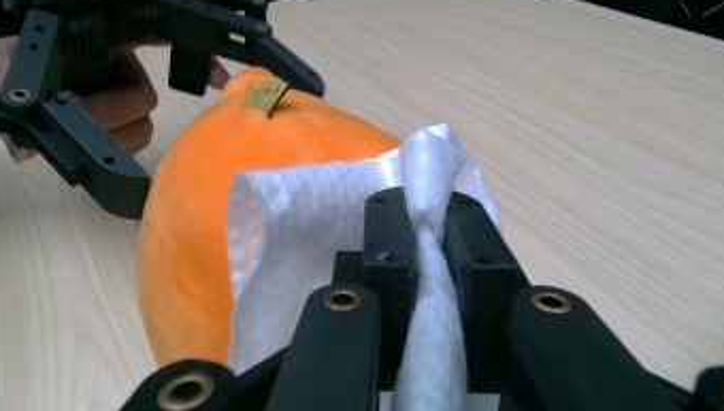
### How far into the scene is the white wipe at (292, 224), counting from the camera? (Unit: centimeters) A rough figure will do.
10

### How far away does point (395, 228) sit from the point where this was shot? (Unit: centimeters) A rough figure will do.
9

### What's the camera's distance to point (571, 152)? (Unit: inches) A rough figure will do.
12

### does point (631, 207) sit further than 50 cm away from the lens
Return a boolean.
false

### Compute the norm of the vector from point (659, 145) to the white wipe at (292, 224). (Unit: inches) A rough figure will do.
11

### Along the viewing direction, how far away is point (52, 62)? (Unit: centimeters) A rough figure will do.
17

